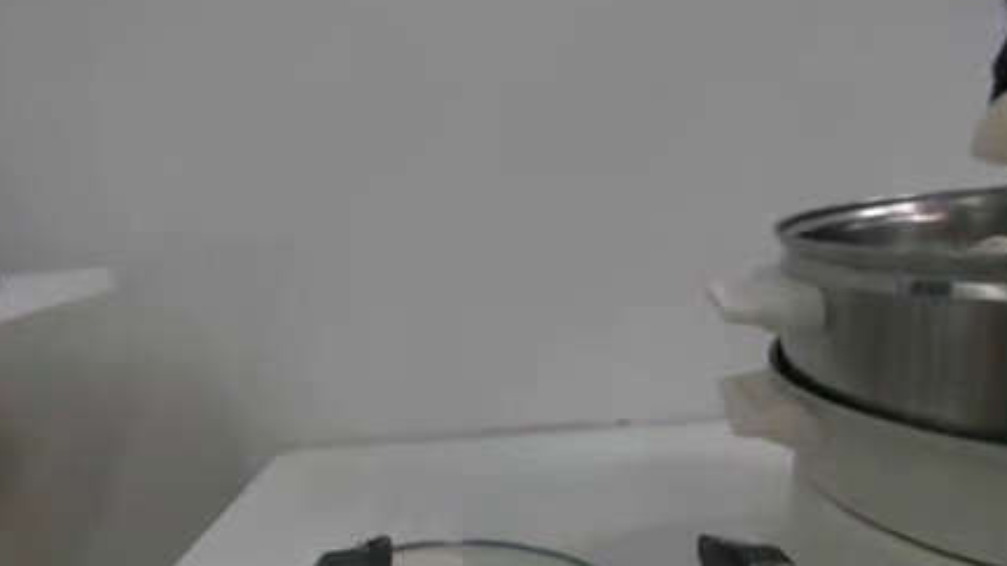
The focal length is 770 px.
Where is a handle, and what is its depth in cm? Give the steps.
Pixel: (767, 300)
Edges: (711, 299), (823, 299)
Size in pixels = 823 - 711 = 112 px
Physical size ≈ 5.2 cm
Depth = focal length × physical size / size in pixels = 770 × 5.2 / 112 = 35.8 cm
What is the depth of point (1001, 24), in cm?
64.5
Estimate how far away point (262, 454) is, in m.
0.805
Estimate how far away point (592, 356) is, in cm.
75.2
